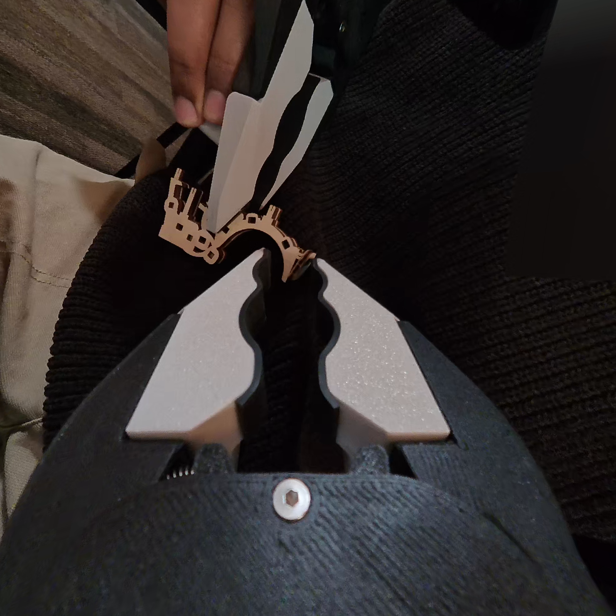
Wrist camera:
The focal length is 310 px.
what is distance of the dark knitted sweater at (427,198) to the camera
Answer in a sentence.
Looking through the camera, the dark knitted sweater at (427,198) is about 0.169 m away.
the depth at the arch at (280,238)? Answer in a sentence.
Relative to the camera, the arch at (280,238) sits at a depth of 0.150 m.
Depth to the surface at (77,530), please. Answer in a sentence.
From the lens, the surface at (77,530) is about 0.051 m away.
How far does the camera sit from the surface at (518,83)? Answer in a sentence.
Measured from the camera, the surface at (518,83) is 0.156 m away.
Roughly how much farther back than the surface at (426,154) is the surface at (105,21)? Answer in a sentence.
Measured from the camera, the surface at (105,21) sits behind the surface at (426,154) by 1.085 m.
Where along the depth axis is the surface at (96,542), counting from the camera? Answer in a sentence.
The surface at (96,542) is at a depth of 0.047 m.
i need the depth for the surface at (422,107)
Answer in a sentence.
From where the picture was taken, the surface at (422,107) is about 0.181 m away.
